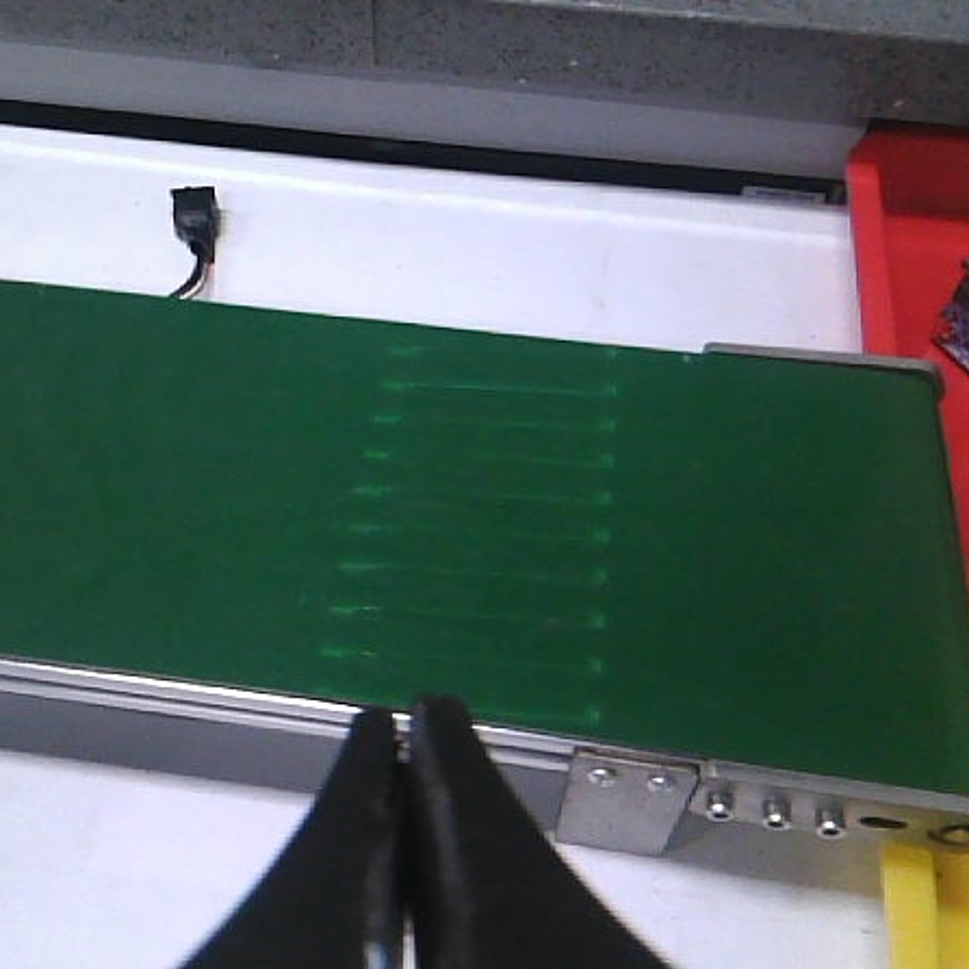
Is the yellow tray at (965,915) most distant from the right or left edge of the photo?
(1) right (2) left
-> (2)
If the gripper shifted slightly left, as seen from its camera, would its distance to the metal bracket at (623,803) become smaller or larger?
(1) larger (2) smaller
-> (1)
